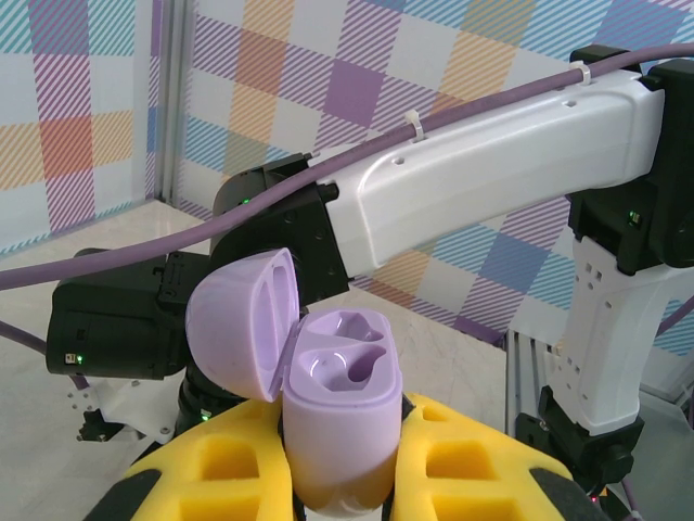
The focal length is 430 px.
Q1. Is the spot at <474, 74> nearer the camera than the charging case near <342, 396>, or is it the reverse? Answer in a sentence.
A1. Measured from the camera, the closer of the spot at <474, 74> and the charging case near <342, 396> is the charging case near <342, 396>.

Q2. Next, the distance between the spot at <233, 293> and the charging case near <342, 396>. Answer in a sentence.
A2. A string stretched from the spot at <233, 293> to the charging case near <342, 396> would measure 1.2 inches.

Q3. Measured from the camera, is the spot at <233, 293> farther than the spot at <652, 313>?
A3. nope

Q4. The spot at <381, 393> is how far from the spot at <474, 74>? Answer in a sentence.
A4. From the spot at <474, 74> to the spot at <381, 393> it is 26.4 inches.

Q5. Not the pixel distance, the real one: how far is the spot at <633, 60> from the spot at <652, 313>? Answer in a sentence.
A5. The distance from the spot at <633, 60> to the spot at <652, 313> is 7.1 inches.

Q6. Tell me how far into the scene the spot at <633, 60> sits, measured from the camera. Answer in a sentence.
A6. The spot at <633, 60> has a depth from the camera of 9.2 inches.

Q7. Need depth of the spot at <457, 91> from the camera. Answer in a sentence.
A7. From where the picture was taken, the spot at <457, 91> is about 25.7 inches away.

Q8. does the spot at <343, 112> exceed 20 inches in distance from the camera
A8. yep

